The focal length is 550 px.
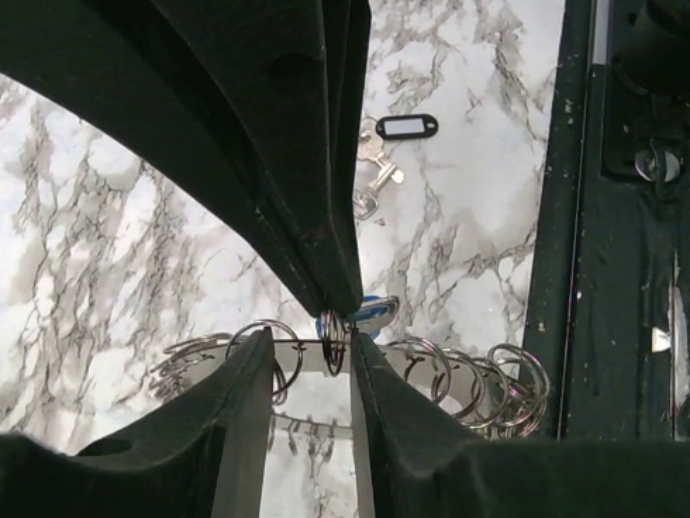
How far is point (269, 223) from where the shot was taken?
0.113 metres

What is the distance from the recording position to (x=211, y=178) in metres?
0.100

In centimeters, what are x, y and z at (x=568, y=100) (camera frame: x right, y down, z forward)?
(17.5, -12.4, 43.9)

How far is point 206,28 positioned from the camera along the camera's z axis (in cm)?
6.9

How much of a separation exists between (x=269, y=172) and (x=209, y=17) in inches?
1.39

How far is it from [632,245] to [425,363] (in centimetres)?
27.8

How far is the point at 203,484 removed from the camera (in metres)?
0.070

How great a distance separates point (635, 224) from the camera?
0.385 metres

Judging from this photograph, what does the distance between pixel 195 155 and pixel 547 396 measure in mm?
304

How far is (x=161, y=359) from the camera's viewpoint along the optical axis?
0.362 metres

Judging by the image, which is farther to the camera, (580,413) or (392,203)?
(392,203)

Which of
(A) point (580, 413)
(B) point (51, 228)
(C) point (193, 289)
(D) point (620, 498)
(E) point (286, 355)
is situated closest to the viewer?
(D) point (620, 498)

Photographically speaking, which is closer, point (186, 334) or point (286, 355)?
point (286, 355)

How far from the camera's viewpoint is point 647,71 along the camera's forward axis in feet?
1.351

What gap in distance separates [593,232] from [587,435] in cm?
14.0

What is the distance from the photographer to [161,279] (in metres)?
0.389

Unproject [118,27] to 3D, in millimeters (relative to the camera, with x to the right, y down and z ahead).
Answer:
(-28, -29, 68)

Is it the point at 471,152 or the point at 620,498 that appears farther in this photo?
the point at 471,152

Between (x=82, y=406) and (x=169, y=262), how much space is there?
112 mm

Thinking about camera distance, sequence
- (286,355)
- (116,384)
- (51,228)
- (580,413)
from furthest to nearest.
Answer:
(51,228) → (116,384) → (580,413) → (286,355)

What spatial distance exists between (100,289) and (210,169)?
32.9 cm

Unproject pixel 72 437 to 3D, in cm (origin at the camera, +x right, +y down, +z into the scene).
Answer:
(-17.4, 11.4, 34.3)

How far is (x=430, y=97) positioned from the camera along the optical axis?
0.447m
